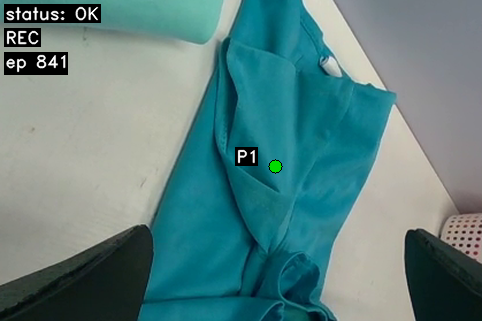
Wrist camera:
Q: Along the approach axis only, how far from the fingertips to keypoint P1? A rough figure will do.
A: In the pointing direction, the distance still to close between the jaws and keypoint P1 is 12 centimeters.
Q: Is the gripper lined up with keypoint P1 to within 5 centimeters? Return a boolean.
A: False
